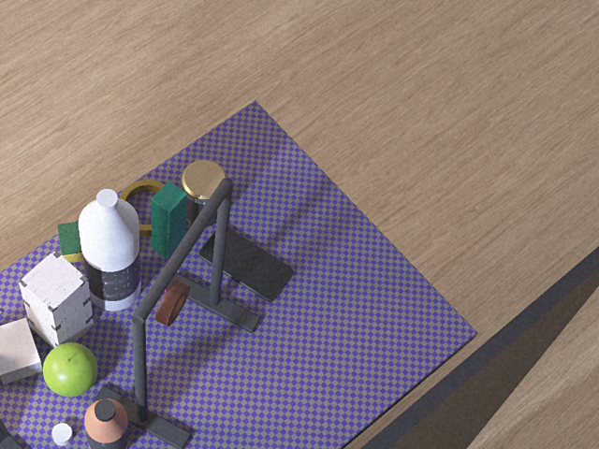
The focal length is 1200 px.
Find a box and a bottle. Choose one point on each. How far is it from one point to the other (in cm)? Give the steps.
Box: pixel (168, 219), depth ~ 187.5 cm
Bottle: pixel (107, 425), depth ~ 173.6 cm
Gap across the image ~ 30.7 cm
Depth gap = 187.5 - 173.6 = 13.9 cm
Total distance = sqrt(gap across the image**2 + depth gap**2) = sqrt(30.7**2 + 13.9**2) = 33.7 cm
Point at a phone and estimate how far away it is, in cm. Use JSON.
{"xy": [250, 266], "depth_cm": 201.2}
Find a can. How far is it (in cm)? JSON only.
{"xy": [200, 186], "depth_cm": 195.5}
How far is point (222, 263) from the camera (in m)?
1.824
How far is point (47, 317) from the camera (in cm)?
180.1
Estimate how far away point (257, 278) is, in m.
2.004
